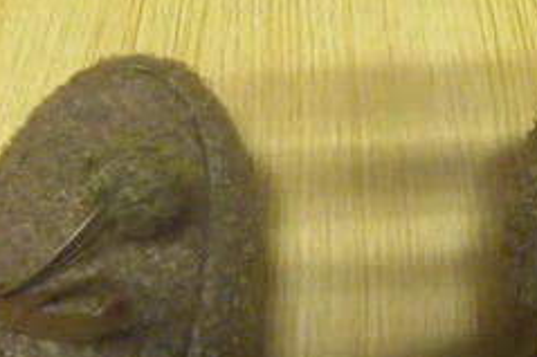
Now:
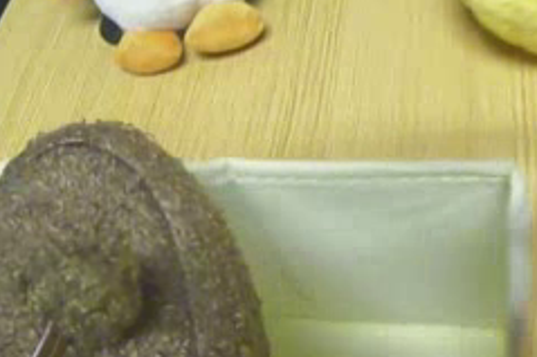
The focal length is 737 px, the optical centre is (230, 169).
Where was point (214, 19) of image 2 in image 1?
out of view
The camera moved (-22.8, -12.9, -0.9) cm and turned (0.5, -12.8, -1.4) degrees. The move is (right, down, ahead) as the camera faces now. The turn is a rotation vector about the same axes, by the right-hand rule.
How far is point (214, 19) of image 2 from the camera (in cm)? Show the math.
In image 1: out of view, so can't triangulate
Depth: about 47.3 cm
